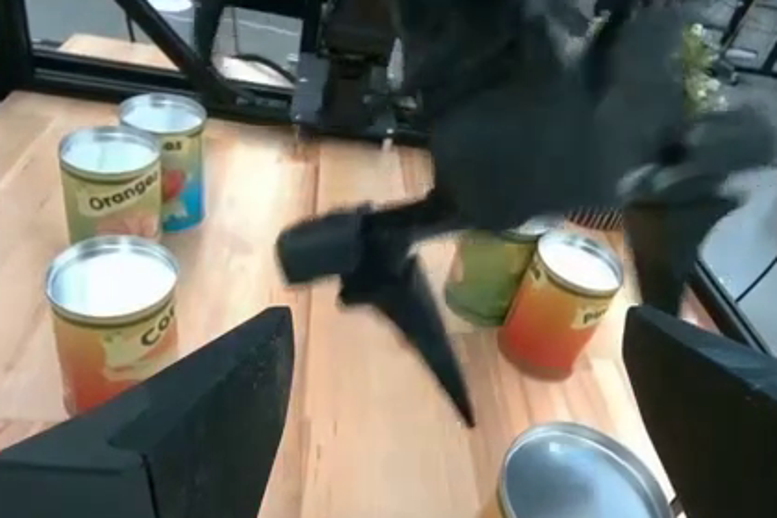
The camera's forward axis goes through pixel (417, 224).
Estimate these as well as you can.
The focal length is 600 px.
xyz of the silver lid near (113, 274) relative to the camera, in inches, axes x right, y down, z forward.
[-6.5, 1.1, 13.0]
